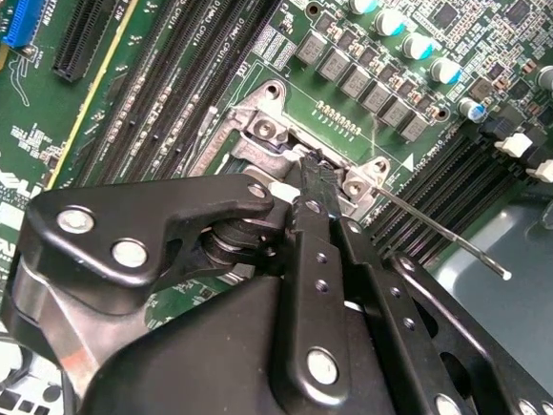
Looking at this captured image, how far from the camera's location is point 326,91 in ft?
0.482

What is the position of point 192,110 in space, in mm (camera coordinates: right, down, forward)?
(-33, -38, 149)

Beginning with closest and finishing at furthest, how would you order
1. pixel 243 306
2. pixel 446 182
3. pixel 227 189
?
pixel 243 306 < pixel 227 189 < pixel 446 182

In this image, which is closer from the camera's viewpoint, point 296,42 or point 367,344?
point 367,344

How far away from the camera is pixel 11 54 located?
0.140 metres

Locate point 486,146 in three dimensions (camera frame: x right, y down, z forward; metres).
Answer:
(0.082, -0.024, 0.144)

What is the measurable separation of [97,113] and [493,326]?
0.581 feet

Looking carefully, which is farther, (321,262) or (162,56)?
(162,56)

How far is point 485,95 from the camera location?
145mm

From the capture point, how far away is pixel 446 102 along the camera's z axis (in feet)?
0.489

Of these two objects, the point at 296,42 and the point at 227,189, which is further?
the point at 296,42

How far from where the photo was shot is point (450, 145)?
15.8 centimetres

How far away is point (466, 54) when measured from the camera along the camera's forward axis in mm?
140

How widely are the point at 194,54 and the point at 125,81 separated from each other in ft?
0.094

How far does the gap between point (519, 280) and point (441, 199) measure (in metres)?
0.046

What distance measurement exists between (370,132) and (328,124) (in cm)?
1.8

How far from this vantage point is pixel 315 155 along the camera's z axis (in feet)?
0.515

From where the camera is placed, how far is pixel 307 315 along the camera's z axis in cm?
7.3

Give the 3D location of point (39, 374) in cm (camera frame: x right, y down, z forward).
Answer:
(-15.3, 10.8, 24.6)

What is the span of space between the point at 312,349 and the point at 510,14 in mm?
141

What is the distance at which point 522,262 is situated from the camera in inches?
6.30

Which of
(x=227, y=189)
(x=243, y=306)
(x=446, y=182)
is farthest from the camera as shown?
(x=446, y=182)

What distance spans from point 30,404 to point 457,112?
0.300 metres
